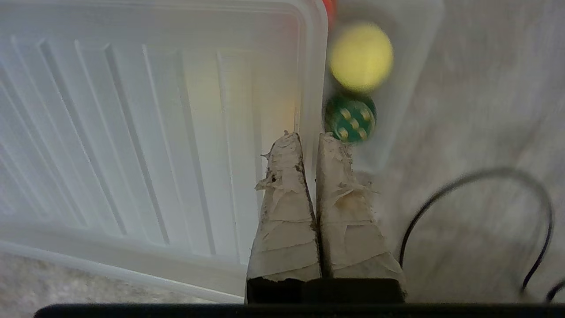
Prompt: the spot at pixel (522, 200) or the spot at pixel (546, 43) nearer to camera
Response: the spot at pixel (546, 43)

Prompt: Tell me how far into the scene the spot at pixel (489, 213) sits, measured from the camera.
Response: approximately 45.0 centimeters

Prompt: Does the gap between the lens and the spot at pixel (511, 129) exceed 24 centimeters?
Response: yes

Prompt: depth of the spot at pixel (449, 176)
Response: approximately 42.0 centimeters

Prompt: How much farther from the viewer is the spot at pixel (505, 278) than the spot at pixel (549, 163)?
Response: approximately 7.5 centimeters

